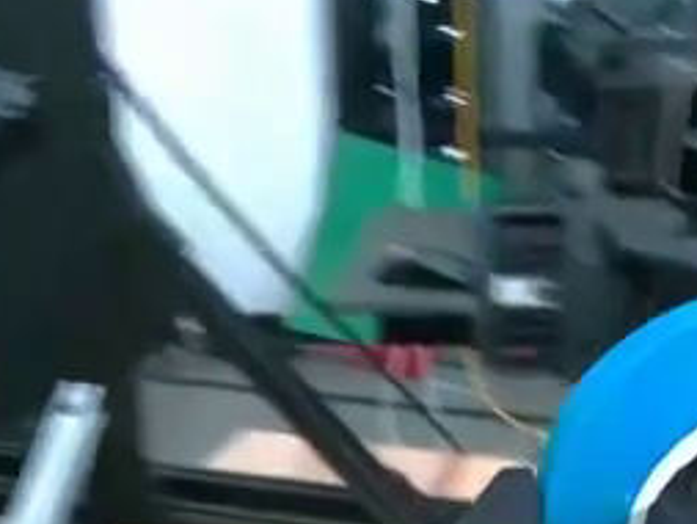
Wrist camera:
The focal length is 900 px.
Q1. Please tell me whether the spot at (359, 114) or the spot at (61, 439) is farther from the camera.
A1. the spot at (359, 114)

Q2. In this picture, how far from the camera is the spot at (491, 290), in meters?
A2. 0.304 metres

Q3. Could you estimate how far the spot at (395, 246) is from the camera, in meters?
A3. 1.156 metres

Q4. Could you estimate how far the spot at (45, 210) is from the camera, in meters?
A4. 0.574 metres

